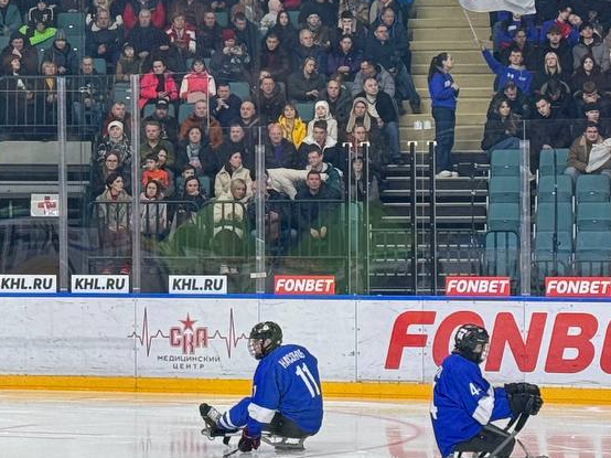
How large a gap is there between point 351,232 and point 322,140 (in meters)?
1.07

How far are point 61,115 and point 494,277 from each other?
4.90 meters

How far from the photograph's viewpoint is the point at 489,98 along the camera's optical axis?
22790 millimetres

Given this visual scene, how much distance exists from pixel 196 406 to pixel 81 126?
3294 millimetres

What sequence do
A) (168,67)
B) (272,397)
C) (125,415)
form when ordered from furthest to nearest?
(168,67), (125,415), (272,397)

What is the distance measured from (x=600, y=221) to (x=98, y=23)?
7809 millimetres

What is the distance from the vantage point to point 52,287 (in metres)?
20.5

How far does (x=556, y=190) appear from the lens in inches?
734

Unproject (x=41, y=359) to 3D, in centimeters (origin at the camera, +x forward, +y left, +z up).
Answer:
(2060, 295, -146)

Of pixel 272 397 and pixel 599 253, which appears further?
pixel 599 253

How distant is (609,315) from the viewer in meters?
18.9

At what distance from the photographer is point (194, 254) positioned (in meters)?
20.0

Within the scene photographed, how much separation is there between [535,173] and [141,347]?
191 inches

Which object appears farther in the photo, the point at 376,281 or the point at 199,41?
the point at 199,41

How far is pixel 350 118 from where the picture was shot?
66.6ft

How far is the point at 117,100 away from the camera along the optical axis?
1985cm

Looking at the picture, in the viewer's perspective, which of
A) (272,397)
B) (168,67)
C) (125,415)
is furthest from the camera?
(168,67)

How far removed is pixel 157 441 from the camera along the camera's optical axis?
50.6ft

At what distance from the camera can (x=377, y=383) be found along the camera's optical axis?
776 inches

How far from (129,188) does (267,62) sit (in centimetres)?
353

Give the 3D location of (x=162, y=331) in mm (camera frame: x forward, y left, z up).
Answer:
(20326, 1571, -1129)

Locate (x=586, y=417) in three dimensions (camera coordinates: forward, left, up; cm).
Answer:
(1755, -263, -177)
